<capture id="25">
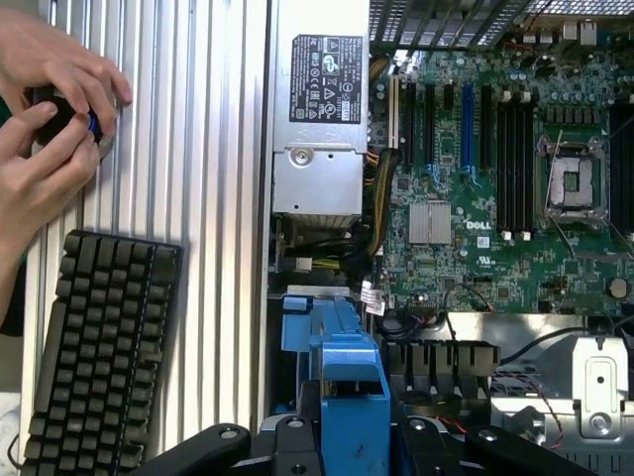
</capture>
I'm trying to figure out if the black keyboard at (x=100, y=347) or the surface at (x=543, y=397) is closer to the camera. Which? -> surface at (x=543, y=397)
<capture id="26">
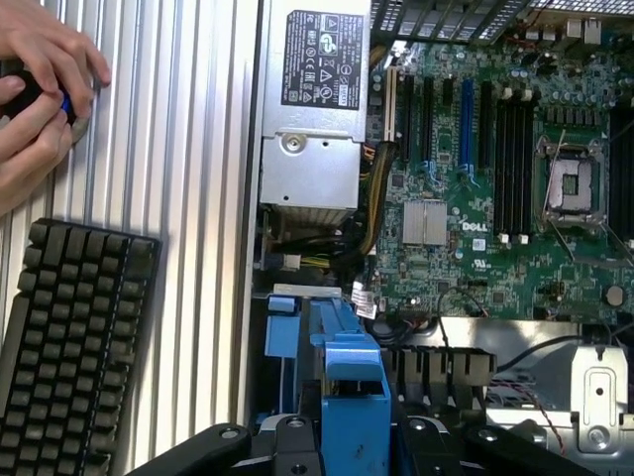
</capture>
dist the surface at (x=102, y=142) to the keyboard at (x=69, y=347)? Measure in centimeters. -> 20.8
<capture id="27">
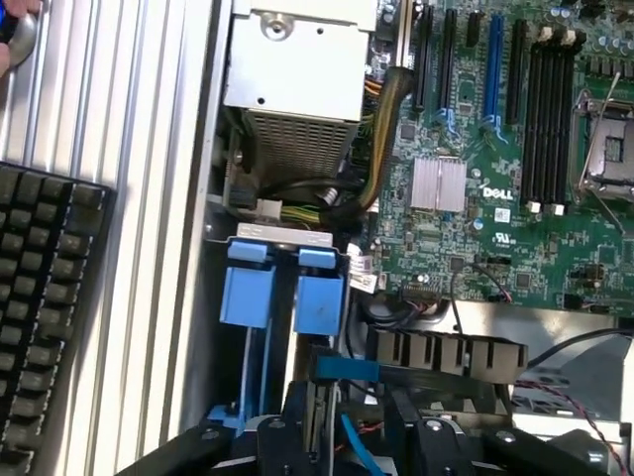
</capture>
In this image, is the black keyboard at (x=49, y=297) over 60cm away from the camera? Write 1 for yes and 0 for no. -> 0
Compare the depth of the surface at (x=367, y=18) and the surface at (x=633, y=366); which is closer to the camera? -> surface at (x=367, y=18)
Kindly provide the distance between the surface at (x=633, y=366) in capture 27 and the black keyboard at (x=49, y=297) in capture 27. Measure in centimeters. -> 40.6
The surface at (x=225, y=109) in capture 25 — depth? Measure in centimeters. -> 44.3
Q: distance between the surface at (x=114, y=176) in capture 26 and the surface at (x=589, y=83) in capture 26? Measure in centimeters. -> 51.0
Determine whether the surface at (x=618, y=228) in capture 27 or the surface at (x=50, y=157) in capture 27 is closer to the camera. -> surface at (x=618, y=228) in capture 27
